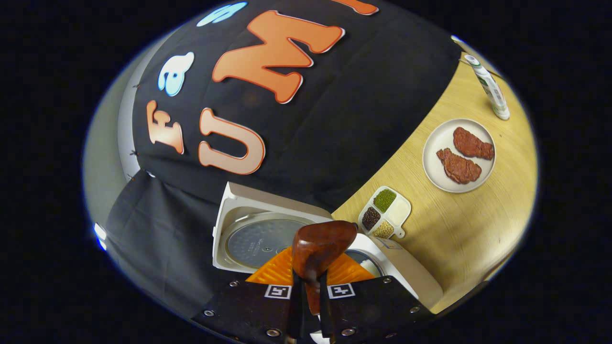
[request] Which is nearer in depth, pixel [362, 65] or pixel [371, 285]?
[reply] pixel [371, 285]
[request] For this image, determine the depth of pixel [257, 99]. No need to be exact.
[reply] 40 cm
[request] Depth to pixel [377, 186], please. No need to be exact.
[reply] 50 cm
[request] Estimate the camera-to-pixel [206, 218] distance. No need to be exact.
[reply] 68 cm
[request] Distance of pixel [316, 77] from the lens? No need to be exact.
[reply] 36 cm
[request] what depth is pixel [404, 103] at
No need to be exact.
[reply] 39 cm
